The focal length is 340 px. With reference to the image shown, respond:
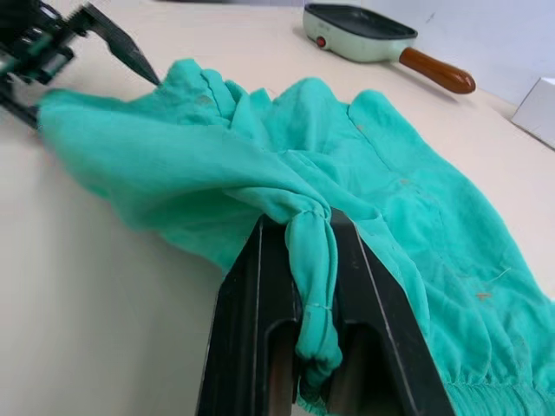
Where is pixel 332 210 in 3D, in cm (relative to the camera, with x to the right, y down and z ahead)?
(1.2, 0.1, 7.6)

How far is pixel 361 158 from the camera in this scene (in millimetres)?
298

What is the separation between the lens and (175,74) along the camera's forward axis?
271 mm

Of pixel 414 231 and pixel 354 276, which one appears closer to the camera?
pixel 354 276

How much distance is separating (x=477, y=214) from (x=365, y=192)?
9.2 centimetres

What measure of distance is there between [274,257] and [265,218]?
0.01 meters

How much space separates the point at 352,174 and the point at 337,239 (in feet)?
0.69

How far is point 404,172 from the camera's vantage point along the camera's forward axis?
30.1 cm

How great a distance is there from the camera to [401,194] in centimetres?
26.3

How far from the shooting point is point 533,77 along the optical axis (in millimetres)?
550

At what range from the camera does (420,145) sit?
33.9 cm

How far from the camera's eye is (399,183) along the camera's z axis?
0.924ft

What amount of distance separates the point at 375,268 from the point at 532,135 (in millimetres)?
565

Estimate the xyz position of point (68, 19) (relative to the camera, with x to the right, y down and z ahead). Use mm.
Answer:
(-151, -133, 242)

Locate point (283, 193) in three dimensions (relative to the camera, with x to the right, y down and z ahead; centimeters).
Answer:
(0.1, -0.2, 7.4)

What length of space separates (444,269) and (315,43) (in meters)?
0.51

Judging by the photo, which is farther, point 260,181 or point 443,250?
point 443,250

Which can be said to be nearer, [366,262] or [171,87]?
[366,262]

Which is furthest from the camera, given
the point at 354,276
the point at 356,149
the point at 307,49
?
the point at 307,49

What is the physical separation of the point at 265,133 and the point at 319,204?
0.21 meters

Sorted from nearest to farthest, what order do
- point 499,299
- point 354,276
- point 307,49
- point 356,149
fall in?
1. point 354,276
2. point 499,299
3. point 356,149
4. point 307,49

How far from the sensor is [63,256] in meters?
0.19

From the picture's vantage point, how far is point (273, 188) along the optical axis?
0.08 m
